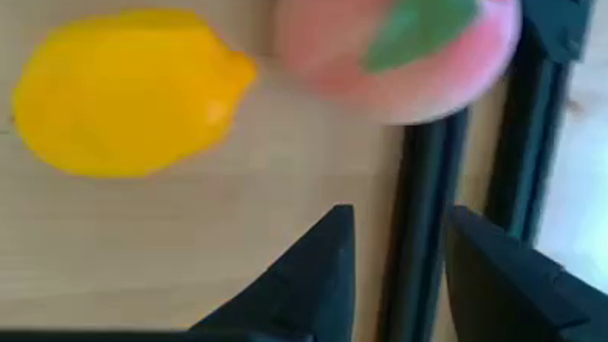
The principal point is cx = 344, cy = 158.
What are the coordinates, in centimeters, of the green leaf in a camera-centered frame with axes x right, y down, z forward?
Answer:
(2.5, -3.7, 12.7)
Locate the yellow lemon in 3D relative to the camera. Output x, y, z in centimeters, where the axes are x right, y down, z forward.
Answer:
(-5.6, -1.8, 13.3)
